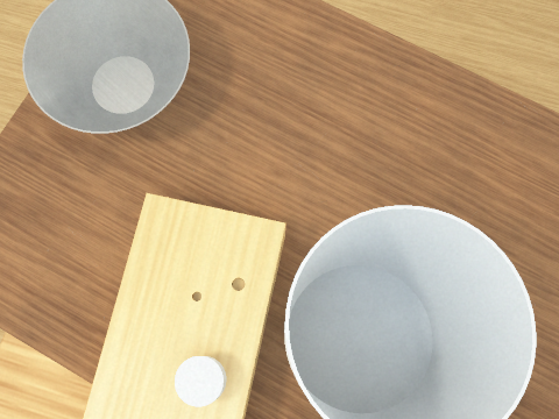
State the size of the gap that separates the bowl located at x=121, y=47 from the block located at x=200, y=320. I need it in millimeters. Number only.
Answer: 54
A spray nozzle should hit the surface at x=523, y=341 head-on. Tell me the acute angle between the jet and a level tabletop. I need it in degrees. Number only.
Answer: 0
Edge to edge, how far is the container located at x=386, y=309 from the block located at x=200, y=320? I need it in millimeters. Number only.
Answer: 16
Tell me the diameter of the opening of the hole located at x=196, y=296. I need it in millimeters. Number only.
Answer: 7
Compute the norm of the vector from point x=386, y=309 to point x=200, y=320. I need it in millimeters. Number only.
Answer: 160
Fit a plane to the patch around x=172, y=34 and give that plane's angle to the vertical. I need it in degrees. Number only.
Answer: 34
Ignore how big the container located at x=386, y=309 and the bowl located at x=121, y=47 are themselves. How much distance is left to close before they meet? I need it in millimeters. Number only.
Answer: 179
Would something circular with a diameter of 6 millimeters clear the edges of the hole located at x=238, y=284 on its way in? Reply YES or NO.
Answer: YES
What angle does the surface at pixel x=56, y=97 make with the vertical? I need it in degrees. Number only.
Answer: 35
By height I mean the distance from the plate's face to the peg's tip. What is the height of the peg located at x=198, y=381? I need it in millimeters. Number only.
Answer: 27
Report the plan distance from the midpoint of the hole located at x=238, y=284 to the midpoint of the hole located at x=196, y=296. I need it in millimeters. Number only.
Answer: 33
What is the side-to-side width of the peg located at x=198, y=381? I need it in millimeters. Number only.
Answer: 35
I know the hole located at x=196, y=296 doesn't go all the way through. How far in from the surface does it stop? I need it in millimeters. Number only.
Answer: 9
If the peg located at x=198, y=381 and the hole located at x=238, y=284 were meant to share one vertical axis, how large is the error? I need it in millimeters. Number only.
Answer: 76
